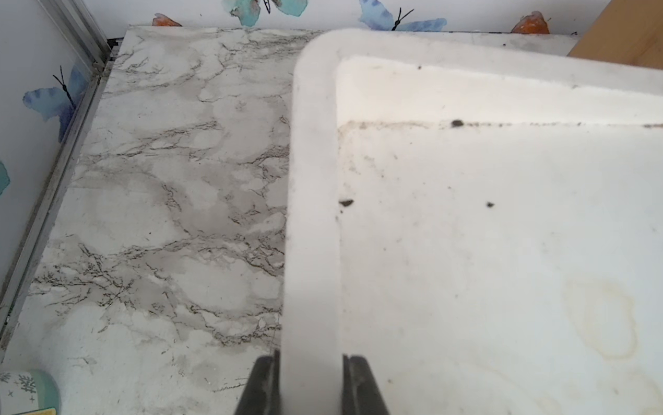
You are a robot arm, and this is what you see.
In this image, the depth of the spot at pixel (454, 54) is roughly 125 mm.
In this image, the depth of the spot at pixel (391, 195) is roughly 126 mm.
In this image, the depth of the spot at pixel (573, 274) is roughly 128 mm.
In this image, the depth of the spot at pixel (618, 111) is roughly 145 mm.
In this image, the depth of the spot at pixel (332, 195) is roughly 98 mm.
In this image, the depth of the spot at pixel (177, 377) is roughly 326 mm.
The z-distance from the camera to the spot at pixel (487, 28) is 526 mm.
